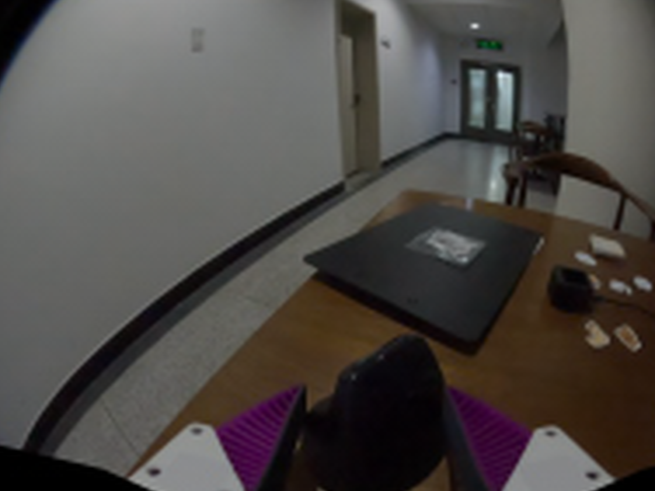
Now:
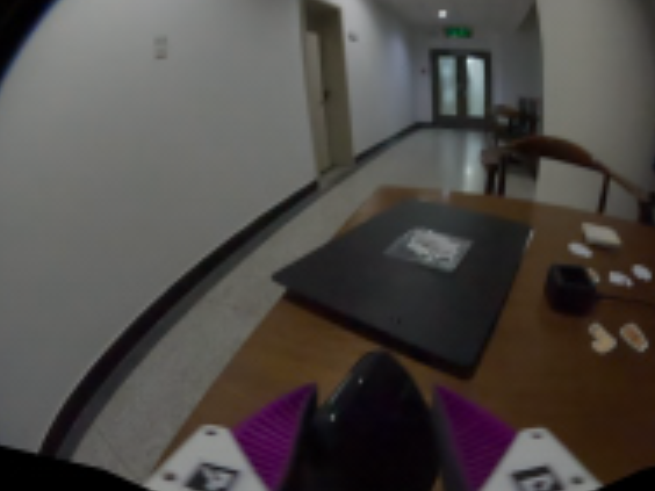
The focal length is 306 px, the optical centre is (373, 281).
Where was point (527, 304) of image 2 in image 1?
[531, 299]
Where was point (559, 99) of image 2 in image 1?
[582, 117]
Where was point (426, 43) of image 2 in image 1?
[458, 54]
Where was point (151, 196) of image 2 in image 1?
[180, 184]
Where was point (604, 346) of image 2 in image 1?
[598, 341]
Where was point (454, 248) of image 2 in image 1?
[469, 247]
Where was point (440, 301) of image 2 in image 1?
[453, 288]
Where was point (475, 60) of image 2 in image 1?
[505, 74]
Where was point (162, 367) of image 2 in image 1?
[176, 349]
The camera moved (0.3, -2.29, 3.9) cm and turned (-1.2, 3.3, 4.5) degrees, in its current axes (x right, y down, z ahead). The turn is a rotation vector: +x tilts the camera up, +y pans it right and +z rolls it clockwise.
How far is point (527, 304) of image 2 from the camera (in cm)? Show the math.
In image 1: (531, 299)
Lens distortion: too large to triangulate
Depth by eye ≈ 28.7 cm
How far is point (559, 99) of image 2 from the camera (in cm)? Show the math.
In image 1: (582, 117)
Lens distortion: too large to triangulate
Depth by eye ≈ 114.4 cm
